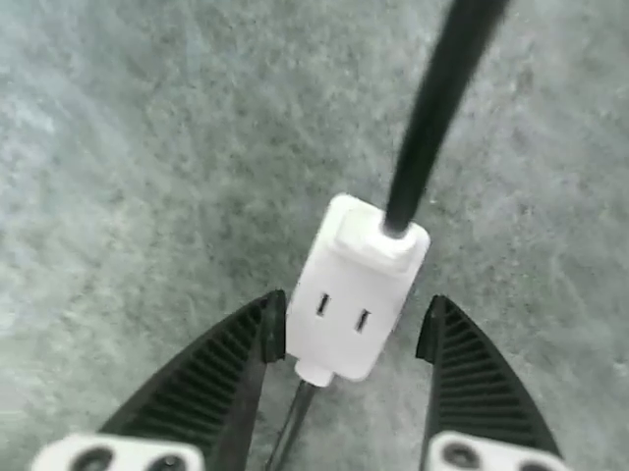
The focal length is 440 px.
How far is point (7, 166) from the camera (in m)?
0.148
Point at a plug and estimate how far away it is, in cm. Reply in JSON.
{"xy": [355, 284], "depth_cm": 12.0}
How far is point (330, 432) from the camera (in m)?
0.151
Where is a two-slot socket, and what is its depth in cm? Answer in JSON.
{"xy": [361, 323], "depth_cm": 12.2}
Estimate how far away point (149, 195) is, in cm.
14.6
